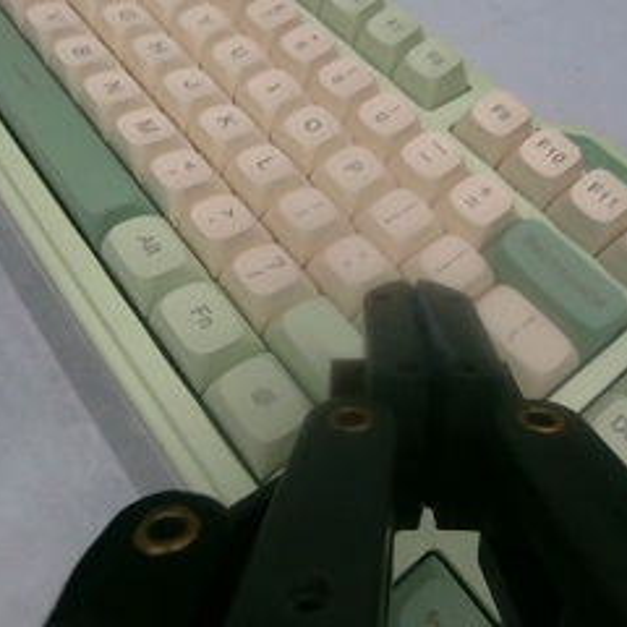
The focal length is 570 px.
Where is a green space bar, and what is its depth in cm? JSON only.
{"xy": [97, 192], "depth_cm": 13.9}
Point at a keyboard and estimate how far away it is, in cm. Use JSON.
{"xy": [257, 158], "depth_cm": 15.0}
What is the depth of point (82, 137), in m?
0.148
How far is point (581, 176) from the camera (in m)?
0.159
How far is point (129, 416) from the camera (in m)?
0.139
